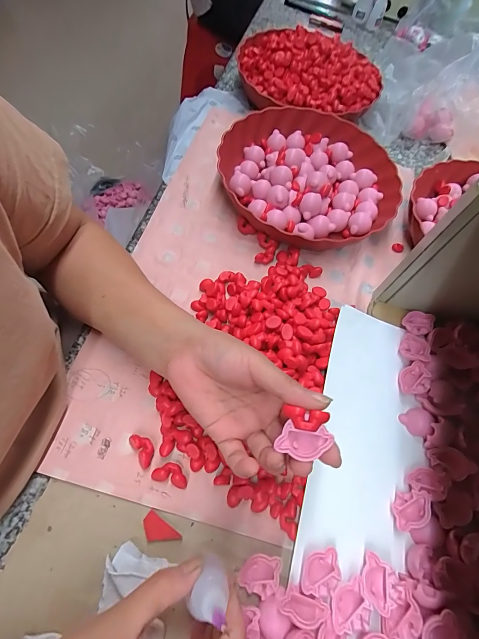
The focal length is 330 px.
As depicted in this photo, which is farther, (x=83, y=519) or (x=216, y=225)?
(x=216, y=225)

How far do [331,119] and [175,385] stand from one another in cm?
45.9

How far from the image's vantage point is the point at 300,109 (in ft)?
1.591

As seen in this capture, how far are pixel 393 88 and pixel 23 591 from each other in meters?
0.789

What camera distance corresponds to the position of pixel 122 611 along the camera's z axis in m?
0.199

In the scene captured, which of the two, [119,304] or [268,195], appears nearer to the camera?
[119,304]

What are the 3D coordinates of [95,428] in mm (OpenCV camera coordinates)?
(-135, 102, 309)

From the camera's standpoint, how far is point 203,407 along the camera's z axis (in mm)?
257

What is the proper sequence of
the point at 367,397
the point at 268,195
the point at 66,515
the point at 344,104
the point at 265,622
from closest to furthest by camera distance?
the point at 265,622 → the point at 66,515 → the point at 367,397 → the point at 268,195 → the point at 344,104

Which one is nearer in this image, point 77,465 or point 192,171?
point 77,465

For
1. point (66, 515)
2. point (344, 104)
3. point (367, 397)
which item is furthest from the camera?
point (344, 104)

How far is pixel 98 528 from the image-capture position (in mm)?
276

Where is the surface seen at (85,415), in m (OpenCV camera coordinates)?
(-0.147, 0.091, 0.313)

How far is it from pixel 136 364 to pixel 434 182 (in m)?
0.486

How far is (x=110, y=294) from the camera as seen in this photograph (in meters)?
0.303

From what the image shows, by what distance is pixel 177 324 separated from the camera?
276 mm

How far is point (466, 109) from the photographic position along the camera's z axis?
0.492 metres

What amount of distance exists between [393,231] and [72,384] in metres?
0.445

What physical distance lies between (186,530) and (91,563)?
77 millimetres

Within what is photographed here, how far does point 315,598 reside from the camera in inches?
9.95

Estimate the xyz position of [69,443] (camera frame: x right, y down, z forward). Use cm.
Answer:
(-15.5, 11.3, 30.0)

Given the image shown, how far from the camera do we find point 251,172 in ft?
1.505

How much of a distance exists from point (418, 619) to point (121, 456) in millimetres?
264
